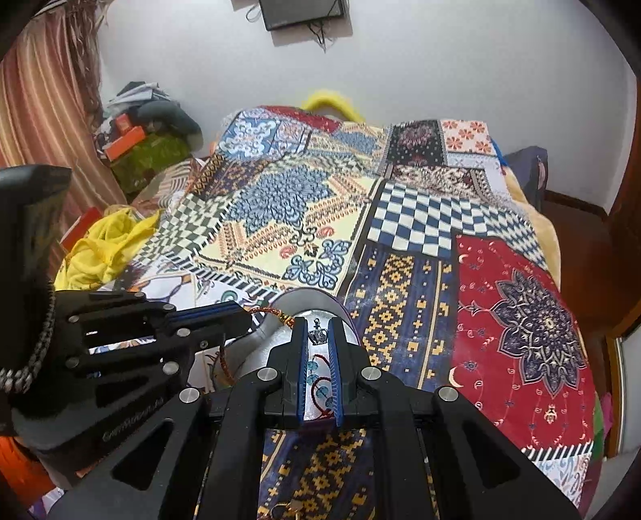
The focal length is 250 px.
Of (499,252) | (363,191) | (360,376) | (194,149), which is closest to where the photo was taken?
(360,376)

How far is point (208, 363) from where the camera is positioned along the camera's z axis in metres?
0.176

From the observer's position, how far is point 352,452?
4.47 inches

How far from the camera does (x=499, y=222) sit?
252mm

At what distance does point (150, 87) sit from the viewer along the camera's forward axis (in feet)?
3.422

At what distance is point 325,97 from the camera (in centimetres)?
110.2

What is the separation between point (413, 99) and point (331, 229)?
117.7 cm

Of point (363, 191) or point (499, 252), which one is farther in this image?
point (363, 191)

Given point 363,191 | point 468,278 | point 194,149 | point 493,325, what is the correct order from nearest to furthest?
1. point 493,325
2. point 468,278
3. point 363,191
4. point 194,149

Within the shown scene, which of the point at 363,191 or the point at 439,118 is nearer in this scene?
the point at 363,191

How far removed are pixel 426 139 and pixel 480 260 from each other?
434 millimetres

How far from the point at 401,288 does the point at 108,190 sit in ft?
6.453

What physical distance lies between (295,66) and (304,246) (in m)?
1.263

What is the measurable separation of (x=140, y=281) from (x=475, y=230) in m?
0.373

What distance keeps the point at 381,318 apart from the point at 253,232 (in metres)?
0.161

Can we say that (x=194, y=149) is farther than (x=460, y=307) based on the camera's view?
Yes

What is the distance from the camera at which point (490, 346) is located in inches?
5.39

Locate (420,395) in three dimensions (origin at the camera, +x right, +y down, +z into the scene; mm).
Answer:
(33, 44, 68)

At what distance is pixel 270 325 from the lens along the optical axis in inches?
6.66

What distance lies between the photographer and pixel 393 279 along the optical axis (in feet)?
0.643

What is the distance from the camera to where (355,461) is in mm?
108

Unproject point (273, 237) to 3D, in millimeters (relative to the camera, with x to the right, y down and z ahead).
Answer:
(-47, -23, 247)

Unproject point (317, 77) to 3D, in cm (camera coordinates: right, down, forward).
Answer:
(-0.8, -94.4, 103.7)
